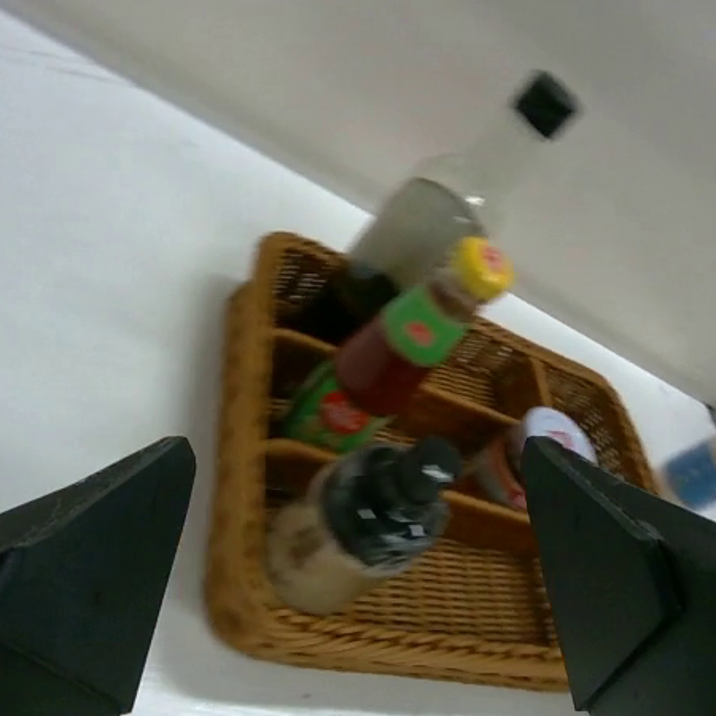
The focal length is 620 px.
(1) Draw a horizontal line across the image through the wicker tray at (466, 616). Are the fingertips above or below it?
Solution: above
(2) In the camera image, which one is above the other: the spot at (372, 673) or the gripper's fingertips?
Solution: the gripper's fingertips
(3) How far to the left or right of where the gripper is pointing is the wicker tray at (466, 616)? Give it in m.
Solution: right 0.067 m
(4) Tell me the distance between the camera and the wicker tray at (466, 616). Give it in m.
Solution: 0.419 m
